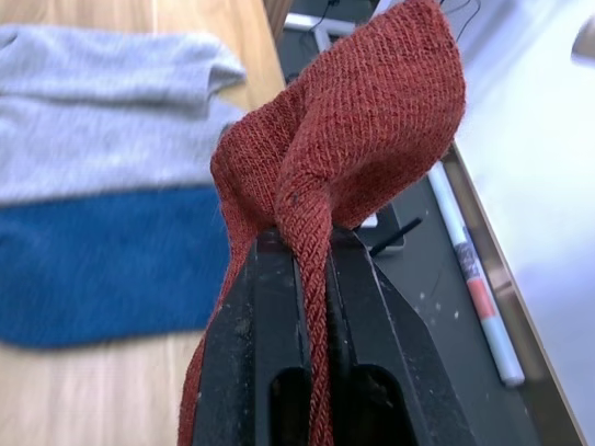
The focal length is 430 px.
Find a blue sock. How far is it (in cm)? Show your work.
Location: (115, 266)
Edge pixels: (77, 200), (94, 342)
Span in the image = √((94 − 77)² + (342 − 200)²) = 143 px
Physical span ≈ 8.1 cm
Depth = focal length × physical span ÷ span in the image = 430 × 8.1 ÷ 143 = 24.4 cm
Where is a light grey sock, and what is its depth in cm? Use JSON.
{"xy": [61, 64], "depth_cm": 29.7}
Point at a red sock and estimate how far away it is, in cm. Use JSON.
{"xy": [315, 160], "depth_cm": 8.2}
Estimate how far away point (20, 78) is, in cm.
27.9
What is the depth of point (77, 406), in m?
0.200
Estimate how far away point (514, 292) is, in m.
1.157
